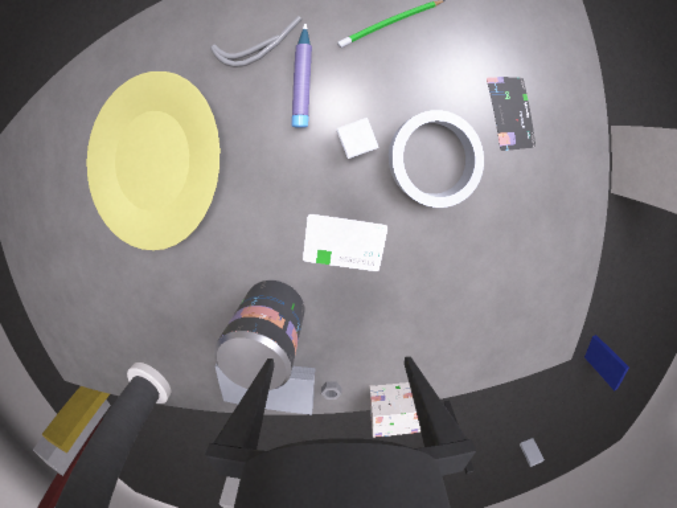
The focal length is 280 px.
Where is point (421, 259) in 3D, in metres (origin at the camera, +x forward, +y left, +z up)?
(0.308, -0.094, -0.007)

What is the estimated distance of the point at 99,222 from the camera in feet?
0.97

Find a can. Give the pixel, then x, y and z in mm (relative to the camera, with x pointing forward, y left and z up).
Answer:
[262,334], at (222, 64, -67)

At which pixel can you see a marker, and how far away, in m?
[302, 80], 0.229 m

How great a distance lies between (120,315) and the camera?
1.143 feet

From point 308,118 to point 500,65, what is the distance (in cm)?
22.8

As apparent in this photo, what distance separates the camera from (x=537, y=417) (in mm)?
1615

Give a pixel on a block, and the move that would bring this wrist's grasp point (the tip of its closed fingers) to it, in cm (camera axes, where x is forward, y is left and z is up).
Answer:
(357, 138), offset (11.5, -1.7, 15.4)

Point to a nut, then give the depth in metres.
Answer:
(331, 393), 0.376 metres

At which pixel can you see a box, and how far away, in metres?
(282,397), 0.354 metres

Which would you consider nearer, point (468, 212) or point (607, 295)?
point (468, 212)

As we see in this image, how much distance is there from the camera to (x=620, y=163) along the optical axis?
34.31 inches

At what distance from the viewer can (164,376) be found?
0.39 metres

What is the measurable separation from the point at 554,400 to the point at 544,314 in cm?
216.7

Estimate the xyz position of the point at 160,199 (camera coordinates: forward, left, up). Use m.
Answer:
(0.282, 0.212, 0.065)

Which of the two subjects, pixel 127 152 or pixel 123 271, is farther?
pixel 123 271

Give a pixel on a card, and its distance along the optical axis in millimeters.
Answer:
(344, 242), 301 millimeters

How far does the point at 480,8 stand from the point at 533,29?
0.08m

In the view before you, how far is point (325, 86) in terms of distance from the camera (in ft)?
0.81

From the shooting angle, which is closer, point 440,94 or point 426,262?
point 440,94

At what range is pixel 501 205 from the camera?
0.930 feet

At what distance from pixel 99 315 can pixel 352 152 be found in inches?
19.07

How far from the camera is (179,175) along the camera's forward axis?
273 millimetres
